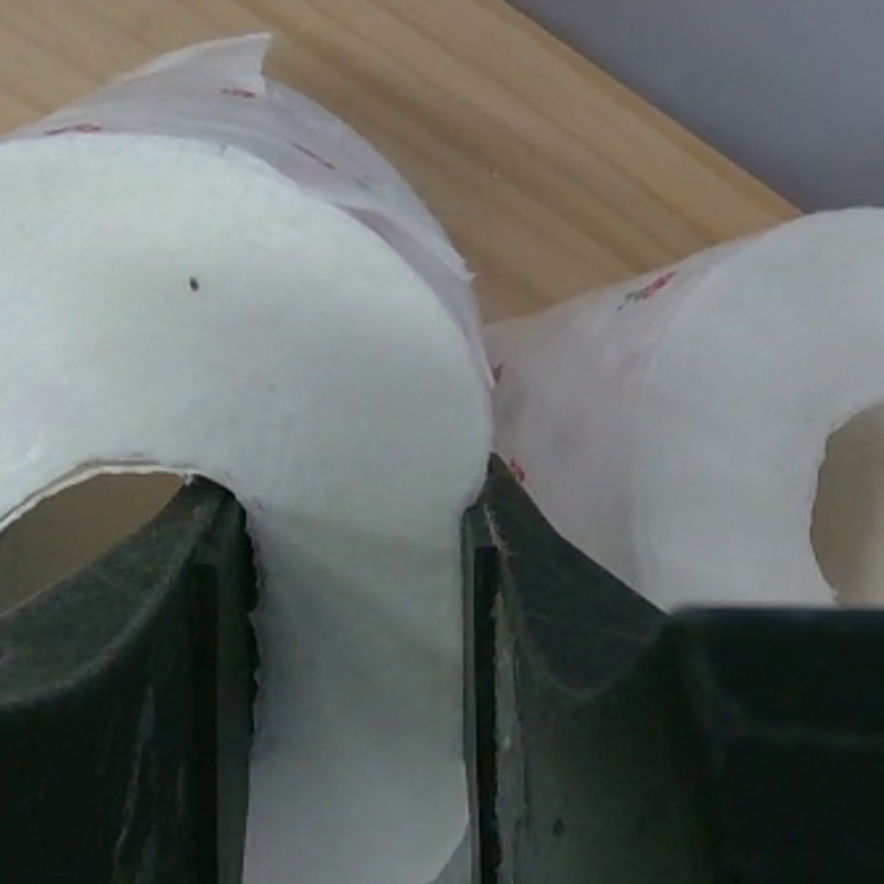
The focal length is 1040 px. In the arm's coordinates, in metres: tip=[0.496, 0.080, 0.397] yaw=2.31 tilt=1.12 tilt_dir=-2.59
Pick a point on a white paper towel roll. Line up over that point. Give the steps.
White paper towel roll: pixel (194, 279)
Going straight down, the gripper lands at: (390, 456)
Offset right in the image ≈ -0.033 m
Offset up in the image ≈ 0.015 m
Image right, in the arm's axes = (cos(yaw), sin(yaw)) = (cos(2.31), sin(2.31)) = (-0.674, 0.739)
Image up, in the arm's axes = (-sin(yaw), cos(yaw)) = (-0.739, -0.674)
Move = offset right × image right + offset up × image up = -0.033 × (-0.674, 0.739) + 0.015 × (-0.739, -0.674) = (0.011, -0.034) m
Goal = tip + move = (0.496, 0.080) + (0.011, -0.034) = (0.507, 0.046) m
Distance to move = √(0.011² + (-0.034)²) = 0.036 m
Already lined up (within 0.02 m)? 0.036 ≥ 0.02, so no
